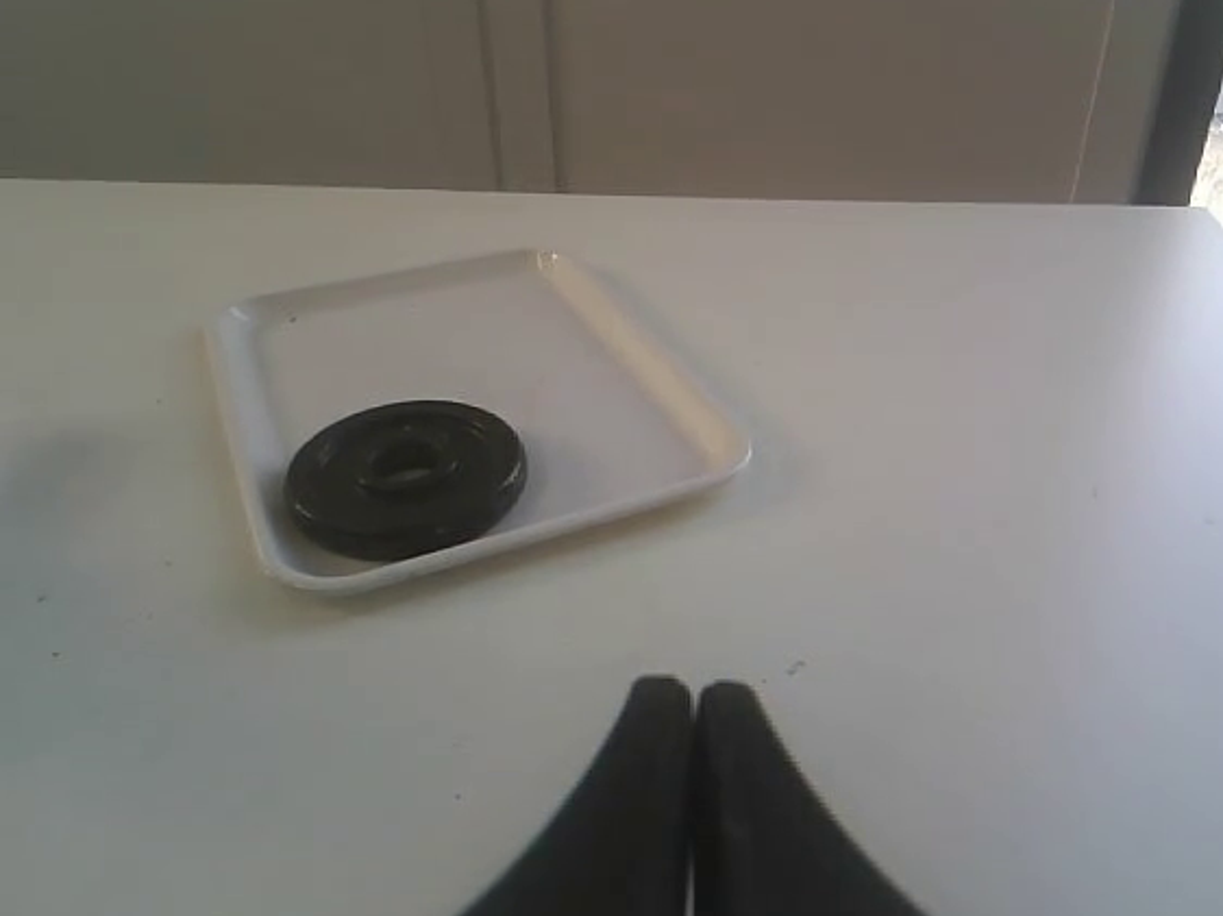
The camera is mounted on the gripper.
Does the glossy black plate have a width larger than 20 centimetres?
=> No
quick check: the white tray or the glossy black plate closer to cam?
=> glossy black plate
